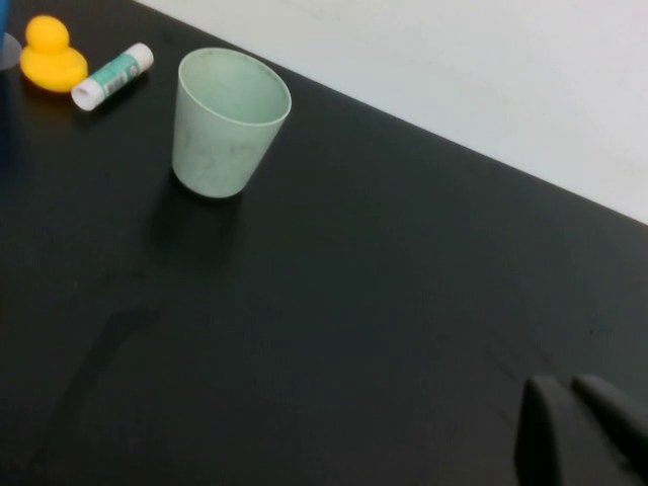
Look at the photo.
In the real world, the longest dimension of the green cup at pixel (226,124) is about 10.6 centimeters.
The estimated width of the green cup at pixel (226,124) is 7.3 centimeters.
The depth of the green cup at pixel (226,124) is 39.6 centimeters.
